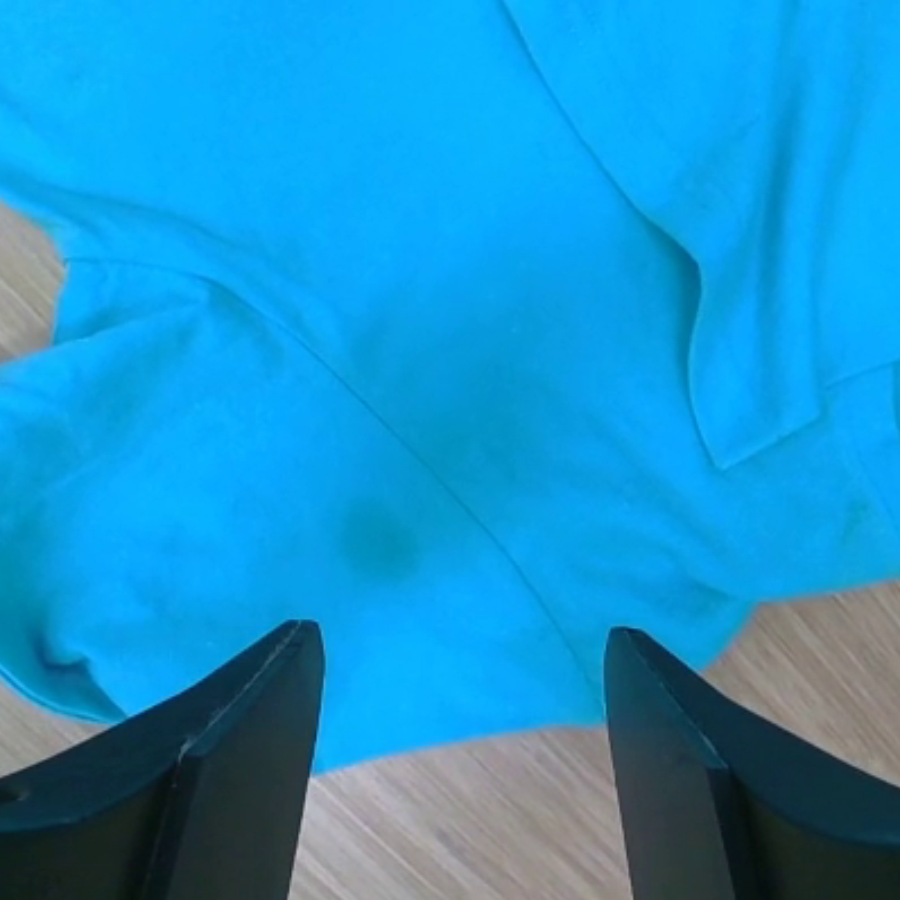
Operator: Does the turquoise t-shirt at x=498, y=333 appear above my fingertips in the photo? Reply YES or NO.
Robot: YES.
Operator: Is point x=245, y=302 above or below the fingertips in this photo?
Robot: In the photo, point x=245, y=302 is above the fingertips.
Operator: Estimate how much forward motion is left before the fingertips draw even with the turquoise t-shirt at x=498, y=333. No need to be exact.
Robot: The forward offset of the turquoise t-shirt at x=498, y=333 from the gripper's fingertips along the approach axis is 12 cm.
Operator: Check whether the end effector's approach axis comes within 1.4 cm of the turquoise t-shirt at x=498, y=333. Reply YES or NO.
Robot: NO
